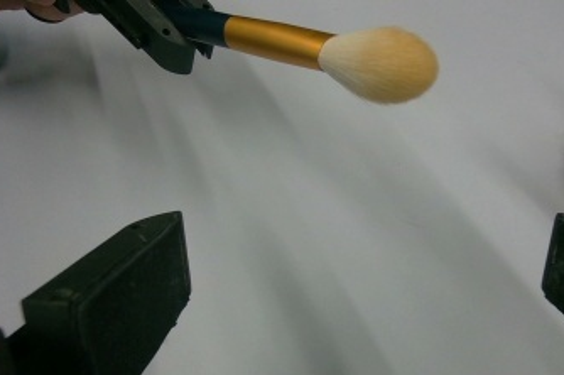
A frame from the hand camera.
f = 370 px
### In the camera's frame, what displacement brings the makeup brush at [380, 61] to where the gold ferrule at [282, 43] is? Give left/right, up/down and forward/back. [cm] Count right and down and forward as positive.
-3.2, -1.4, 1.9

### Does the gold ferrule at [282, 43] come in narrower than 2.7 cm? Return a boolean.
True

